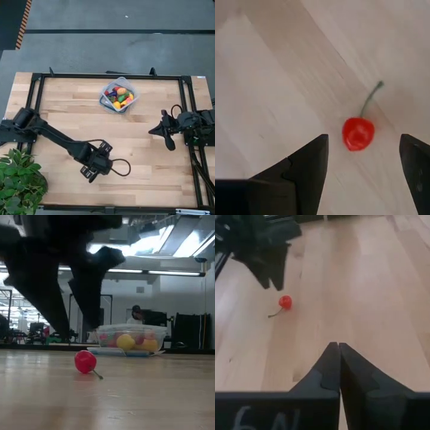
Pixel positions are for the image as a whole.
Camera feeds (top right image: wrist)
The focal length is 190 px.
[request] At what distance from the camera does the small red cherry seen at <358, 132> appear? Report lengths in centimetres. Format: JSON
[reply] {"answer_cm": 12.8}
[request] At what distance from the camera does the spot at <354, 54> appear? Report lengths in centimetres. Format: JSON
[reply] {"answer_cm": 14.2}
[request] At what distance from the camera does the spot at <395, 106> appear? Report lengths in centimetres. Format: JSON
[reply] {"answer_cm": 13.4}
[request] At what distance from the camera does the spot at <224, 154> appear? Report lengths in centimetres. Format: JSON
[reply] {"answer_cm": 21.1}
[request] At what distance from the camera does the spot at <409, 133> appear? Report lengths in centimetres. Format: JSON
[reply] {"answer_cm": 13.2}
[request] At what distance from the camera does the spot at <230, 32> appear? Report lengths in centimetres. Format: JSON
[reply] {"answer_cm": 18.9}
